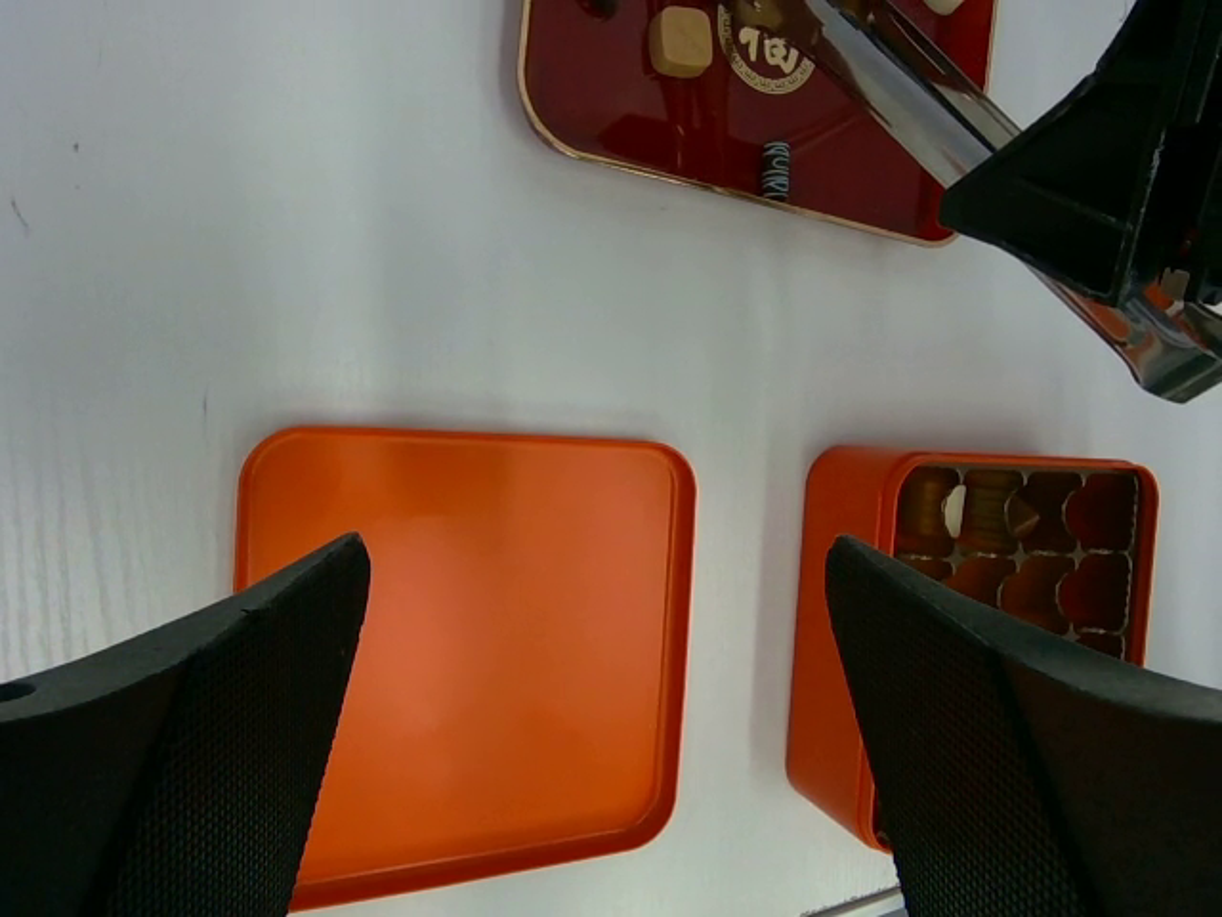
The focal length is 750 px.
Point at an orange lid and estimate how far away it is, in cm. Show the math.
Position in the image: (506, 740)
Endpoints: (450, 880), (469, 436)
Apparent size = sqrt((469 - 450)^2 + (880 - 436)^2) = 444 px
Physical size: about 18.6 cm
Depth = focal length * physical size / apparent size = 750 * 18.6 / 444 = 31.4 cm
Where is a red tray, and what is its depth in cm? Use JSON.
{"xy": [596, 100], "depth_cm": 31.5}
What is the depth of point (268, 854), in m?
0.10
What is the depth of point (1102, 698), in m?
0.07
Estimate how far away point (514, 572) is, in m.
0.32
